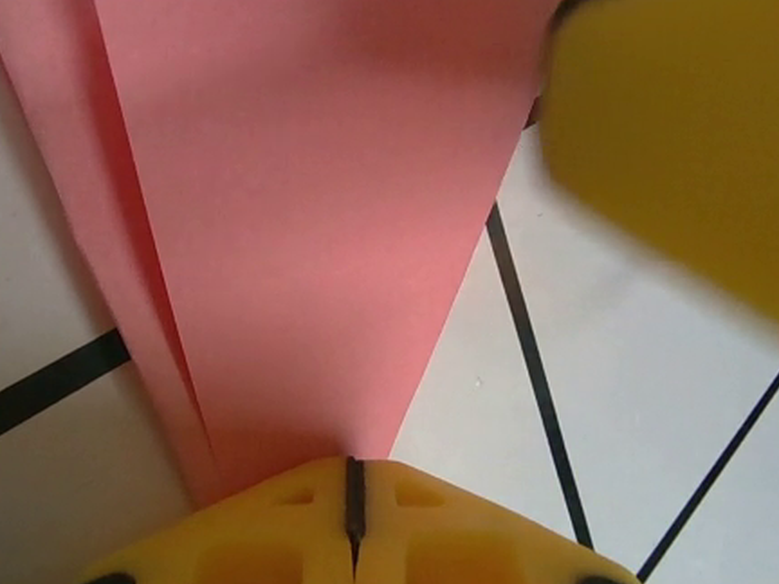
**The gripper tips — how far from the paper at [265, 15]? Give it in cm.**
about 6.2 cm

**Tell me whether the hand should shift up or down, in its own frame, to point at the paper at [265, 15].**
up

